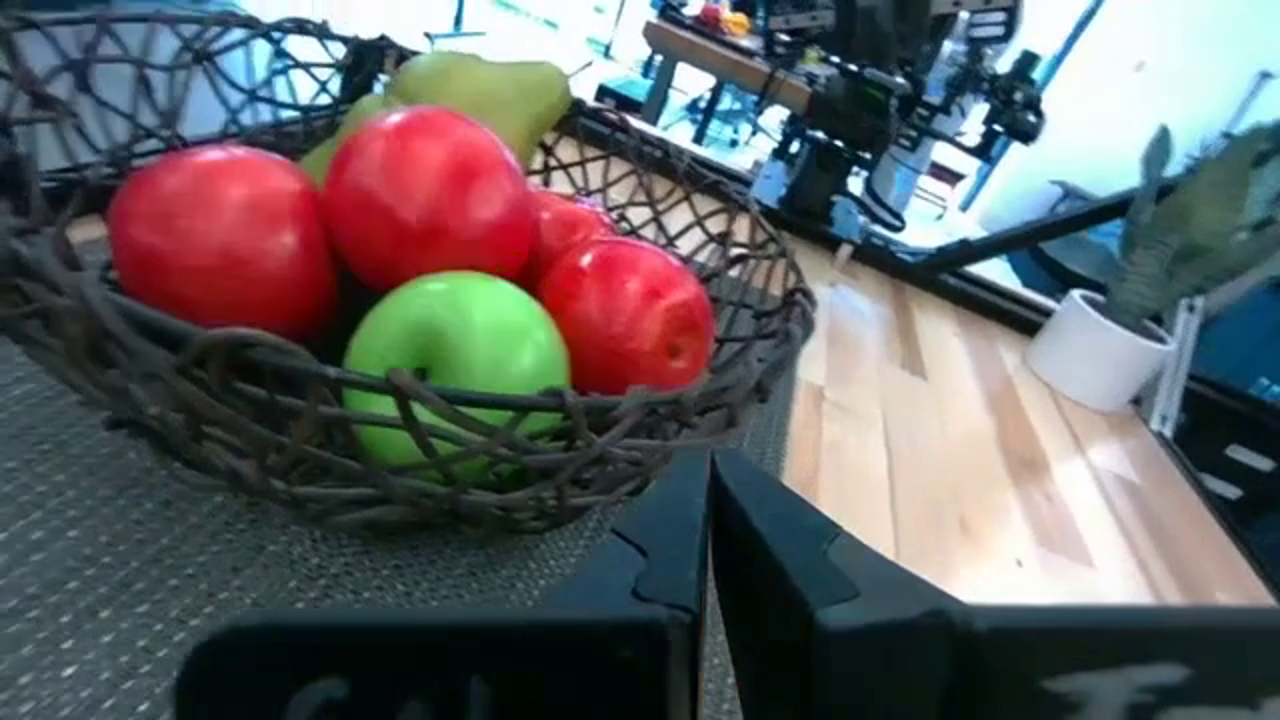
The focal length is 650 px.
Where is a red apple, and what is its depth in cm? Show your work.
Location: (429, 197)
Edges: (325, 204), (528, 188)
Apparent size = √((528 − 325)² + (204 − 188)²) = 204 px
Actual size ≈ 8.0 cm
Depth = focal length × actual size / apparent size = 650 × 8.0 / 204 = 25.5 cm
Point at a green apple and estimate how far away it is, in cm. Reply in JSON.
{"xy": [461, 329], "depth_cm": 21.7}
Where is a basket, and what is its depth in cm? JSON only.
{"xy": [229, 429], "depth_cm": 15.3}
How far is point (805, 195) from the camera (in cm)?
68.3
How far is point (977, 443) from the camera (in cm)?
45.5
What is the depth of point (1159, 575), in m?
0.396
